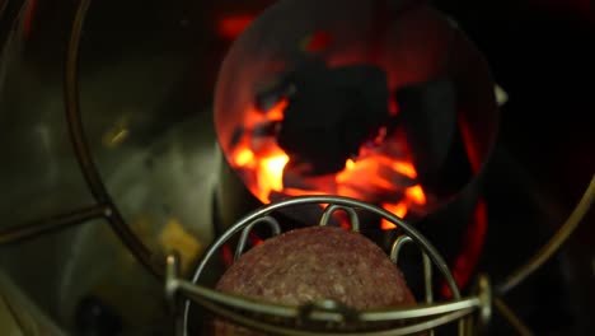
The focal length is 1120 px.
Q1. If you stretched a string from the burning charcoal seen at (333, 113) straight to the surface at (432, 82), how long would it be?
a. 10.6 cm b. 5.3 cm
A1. b.

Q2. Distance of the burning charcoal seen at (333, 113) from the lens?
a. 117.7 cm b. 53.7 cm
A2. b.

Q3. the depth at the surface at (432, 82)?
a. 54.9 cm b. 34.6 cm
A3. a.

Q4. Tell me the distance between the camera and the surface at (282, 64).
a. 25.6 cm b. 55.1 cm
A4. b.

